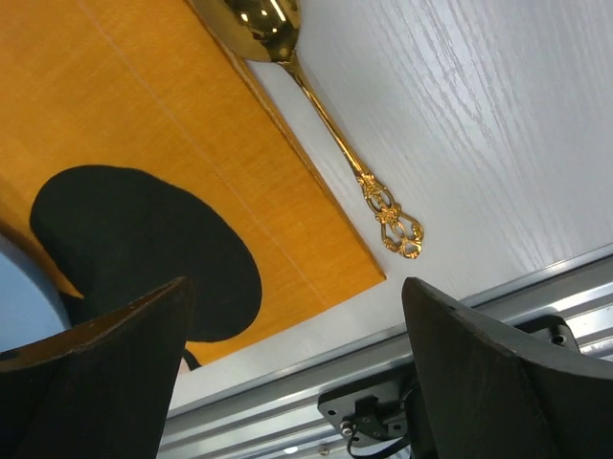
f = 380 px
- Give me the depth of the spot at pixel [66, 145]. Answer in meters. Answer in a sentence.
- The depth of the spot at pixel [66, 145] is 0.223 meters.
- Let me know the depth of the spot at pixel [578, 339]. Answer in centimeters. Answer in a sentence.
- The distance between the lens and the spot at pixel [578, 339] is 26.2 centimeters.
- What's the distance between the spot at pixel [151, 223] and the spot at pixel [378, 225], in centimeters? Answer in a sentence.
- The straight-line distance between the spot at pixel [151, 223] and the spot at pixel [378, 225] is 14.7 centimeters.
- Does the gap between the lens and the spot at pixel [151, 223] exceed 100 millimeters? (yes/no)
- Yes.
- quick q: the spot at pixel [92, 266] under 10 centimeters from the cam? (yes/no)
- No.
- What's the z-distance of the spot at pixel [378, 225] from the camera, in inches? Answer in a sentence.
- Relative to the camera, the spot at pixel [378, 225] sits at a depth of 9.2 inches.
